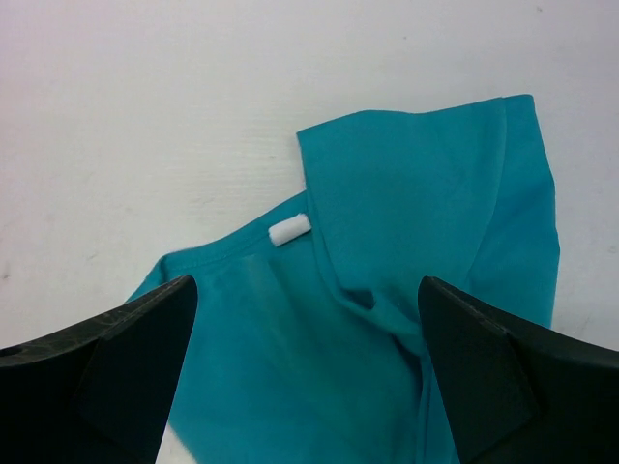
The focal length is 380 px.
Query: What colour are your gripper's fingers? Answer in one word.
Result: Black
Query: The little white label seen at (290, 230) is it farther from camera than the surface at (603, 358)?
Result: yes
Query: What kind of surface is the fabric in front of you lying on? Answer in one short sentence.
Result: It is lying on a plain, pale, flat surface.
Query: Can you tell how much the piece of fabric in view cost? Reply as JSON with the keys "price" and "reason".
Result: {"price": null, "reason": "I can't tell the price from the photo."}
